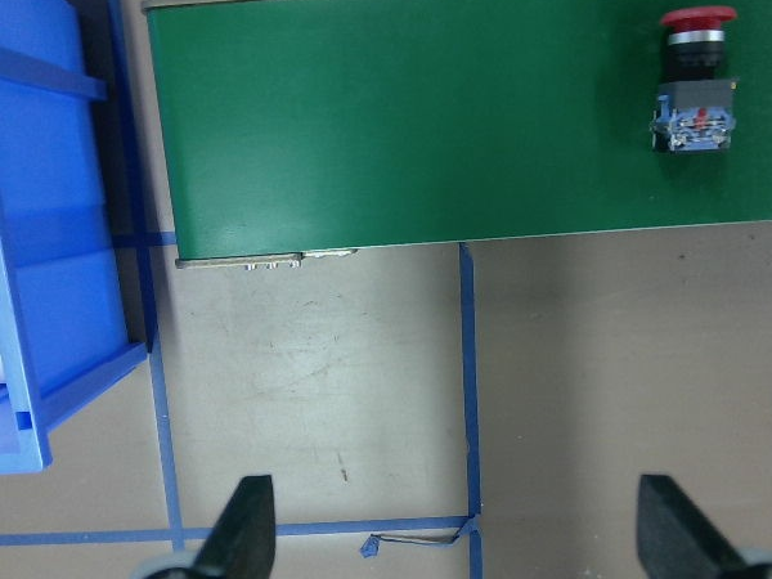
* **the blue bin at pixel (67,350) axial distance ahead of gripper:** 21 centimetres
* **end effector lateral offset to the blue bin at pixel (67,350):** Left 23 centimetres
